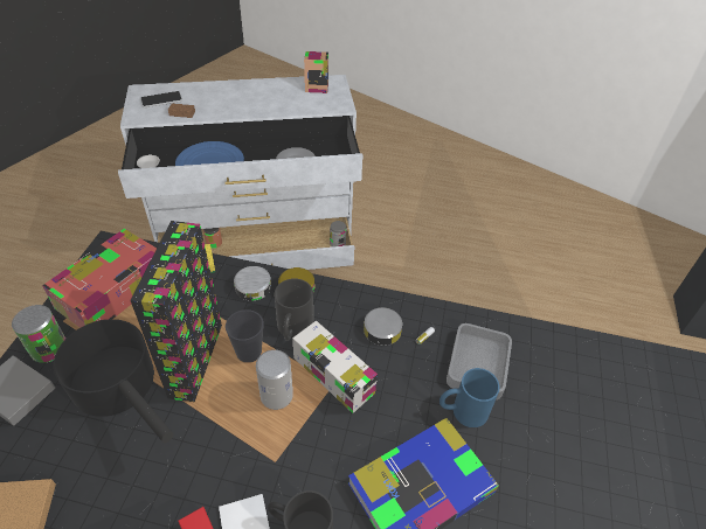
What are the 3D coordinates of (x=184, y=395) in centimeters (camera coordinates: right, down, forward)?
(-33.6, 25.9, 116.0)

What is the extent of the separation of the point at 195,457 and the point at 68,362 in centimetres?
33.2

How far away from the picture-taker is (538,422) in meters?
1.174

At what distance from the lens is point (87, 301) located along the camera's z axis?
1233 mm

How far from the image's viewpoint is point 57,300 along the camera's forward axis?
125.9 centimetres

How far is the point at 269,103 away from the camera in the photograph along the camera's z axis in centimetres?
232.7

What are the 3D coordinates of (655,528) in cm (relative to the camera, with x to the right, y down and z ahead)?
(53.8, 46.9, 104.2)

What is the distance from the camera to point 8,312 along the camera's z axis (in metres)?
2.453

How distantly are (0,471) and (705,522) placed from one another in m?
1.281

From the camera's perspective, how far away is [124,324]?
119.3cm

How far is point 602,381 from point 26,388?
3.884 feet

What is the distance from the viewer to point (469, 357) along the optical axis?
1268 mm

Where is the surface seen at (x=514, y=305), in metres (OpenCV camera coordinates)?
(0.719, 0.179, 2.572)

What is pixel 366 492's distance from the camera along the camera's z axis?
103.5 cm

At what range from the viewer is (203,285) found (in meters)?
1.141
